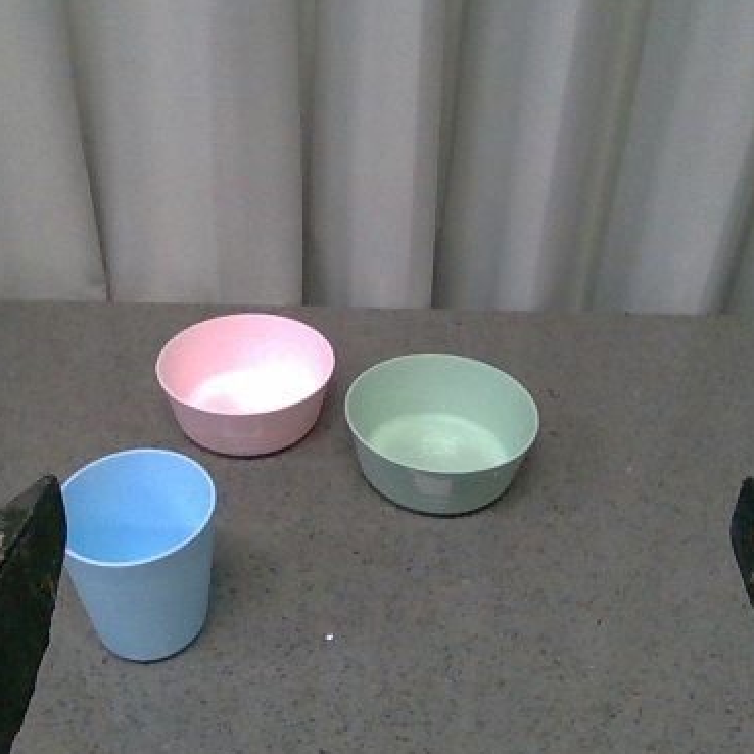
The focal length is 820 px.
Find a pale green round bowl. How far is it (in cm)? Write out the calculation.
Pixel: (444, 423)
Opposite edges: (352, 434), (536, 434)
Span in the image = 536 - 352 = 184 px
Actual span ~ 11.4 cm
Depth = focal length * actual span / span in the image = 820 * 11.4 / 184 = 50.8 cm
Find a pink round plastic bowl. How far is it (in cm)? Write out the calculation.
Pixel: (244, 377)
Opposite edges: (162, 384), (325, 384)
Span in the image = 325 - 162 = 163 px
Actual span ~ 11.2 cm
Depth = focal length * actual span / span in the image = 820 * 11.2 / 163 = 56.3 cm
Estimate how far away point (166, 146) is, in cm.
63.9
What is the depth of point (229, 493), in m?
0.51
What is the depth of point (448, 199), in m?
0.70
